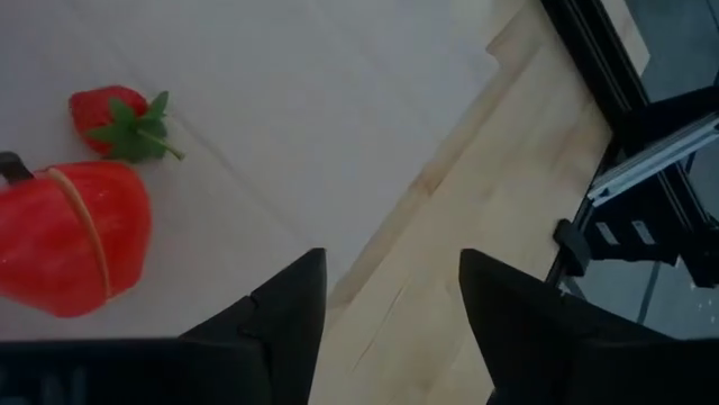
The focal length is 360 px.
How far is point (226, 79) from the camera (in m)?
0.207
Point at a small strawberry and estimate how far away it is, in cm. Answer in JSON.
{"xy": [120, 128], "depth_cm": 15.6}
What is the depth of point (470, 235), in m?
0.299
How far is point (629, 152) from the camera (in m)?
0.442
